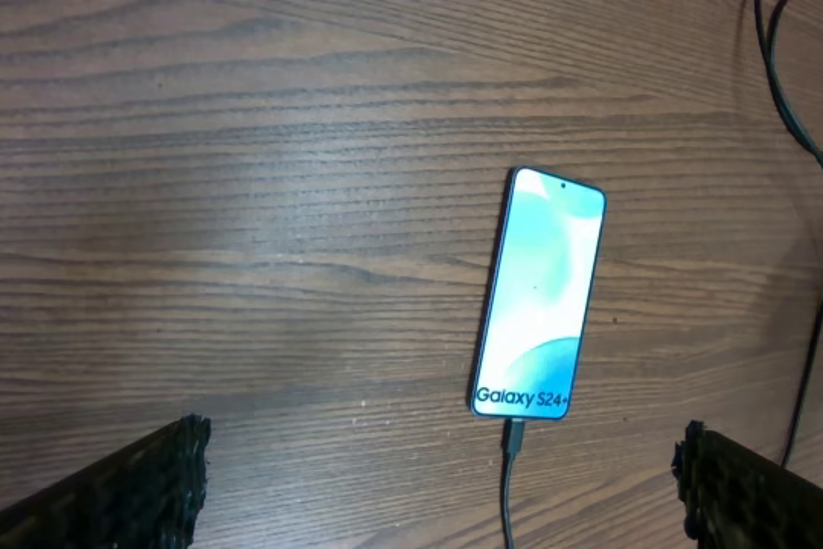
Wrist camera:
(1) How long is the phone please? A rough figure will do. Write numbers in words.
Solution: Sixteen centimetres
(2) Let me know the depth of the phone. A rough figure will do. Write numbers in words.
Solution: Thirty-two centimetres
